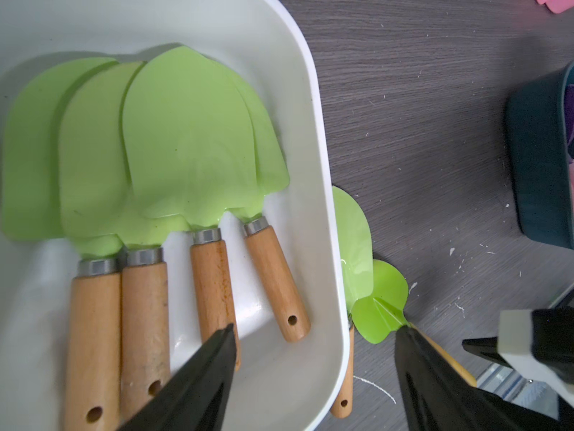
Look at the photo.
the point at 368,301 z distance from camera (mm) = 231
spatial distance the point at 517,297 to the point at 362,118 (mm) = 383
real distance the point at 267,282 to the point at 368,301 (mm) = 118
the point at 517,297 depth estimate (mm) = 350
